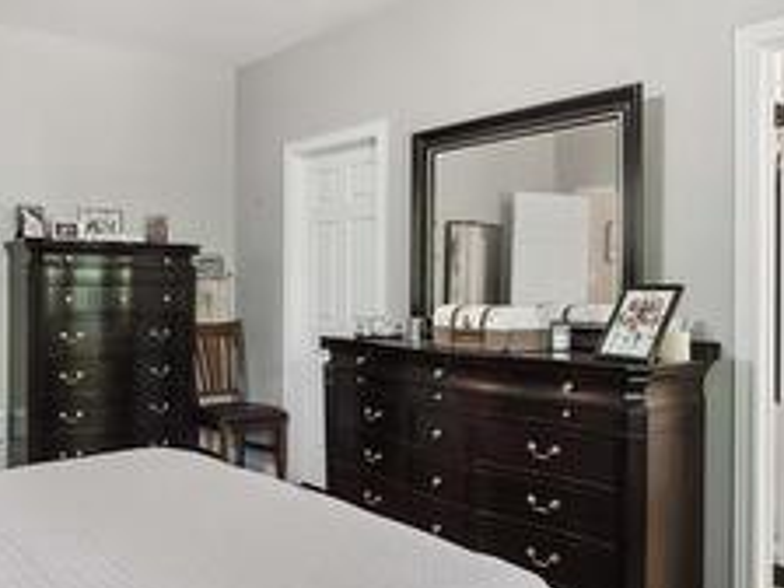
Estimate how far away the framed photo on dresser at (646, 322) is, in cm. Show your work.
Endpoints: (655, 283), (624, 361)
Actual size ≈ 28.4 cm
Apparent size = √((655 − 624)² + (361 − 283)²) = 84 px
Focal length ≈ 800 px
Distance from the camera = focal length × actual size ÷ apparent size = 800 × 28.4 ÷ 84 = 270.5 cm
